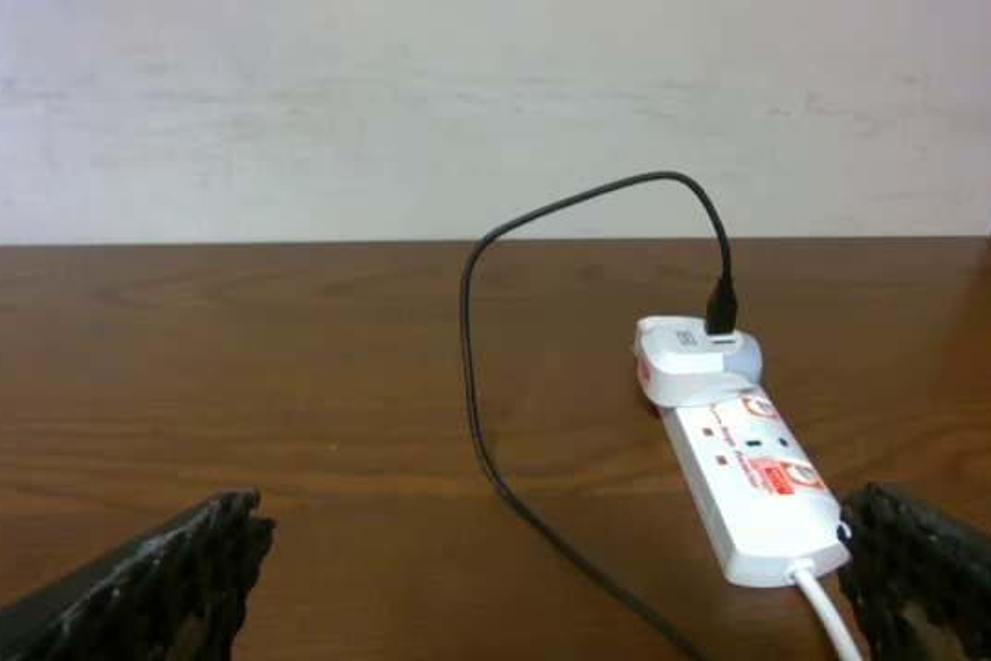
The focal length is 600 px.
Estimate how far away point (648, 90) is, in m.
0.558
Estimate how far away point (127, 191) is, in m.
0.568
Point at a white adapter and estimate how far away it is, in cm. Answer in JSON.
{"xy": [768, 505], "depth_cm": 28.5}
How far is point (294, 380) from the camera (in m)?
0.403
